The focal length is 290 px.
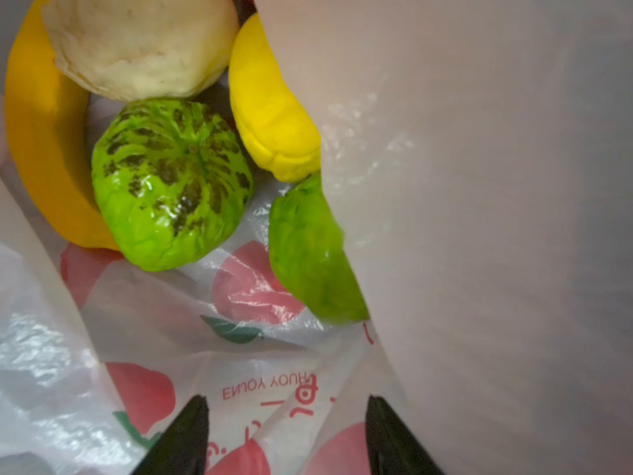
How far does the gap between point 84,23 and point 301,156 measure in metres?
0.097

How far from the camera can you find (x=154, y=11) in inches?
4.31

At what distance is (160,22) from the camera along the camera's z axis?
11.1 cm

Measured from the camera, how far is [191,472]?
0.239ft

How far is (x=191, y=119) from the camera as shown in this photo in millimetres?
128

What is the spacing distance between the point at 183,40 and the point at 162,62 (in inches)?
0.47

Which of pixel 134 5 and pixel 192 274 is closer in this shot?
pixel 134 5

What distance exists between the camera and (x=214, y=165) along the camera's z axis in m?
0.125

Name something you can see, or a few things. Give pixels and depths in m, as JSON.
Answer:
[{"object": "cream ball", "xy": [142, 39], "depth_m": 0.112}, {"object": "banana", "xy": [42, 152], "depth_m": 0.134}, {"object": "speckled green ball", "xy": [169, 184], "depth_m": 0.107}, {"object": "fake fruits", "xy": [179, 129], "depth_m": 0.123}]

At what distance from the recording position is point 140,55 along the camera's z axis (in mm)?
114

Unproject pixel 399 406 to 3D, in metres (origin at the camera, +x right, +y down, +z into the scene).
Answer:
(0.041, 0.080, 0.152)

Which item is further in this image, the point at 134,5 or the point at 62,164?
the point at 62,164

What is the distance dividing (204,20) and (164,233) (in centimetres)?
8.4

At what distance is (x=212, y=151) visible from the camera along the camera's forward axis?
5.02 inches

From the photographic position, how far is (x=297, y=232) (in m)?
0.123

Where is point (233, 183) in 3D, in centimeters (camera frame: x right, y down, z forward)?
(-3.9, -2.3, 13.2)

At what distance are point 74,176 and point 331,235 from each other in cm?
13.5
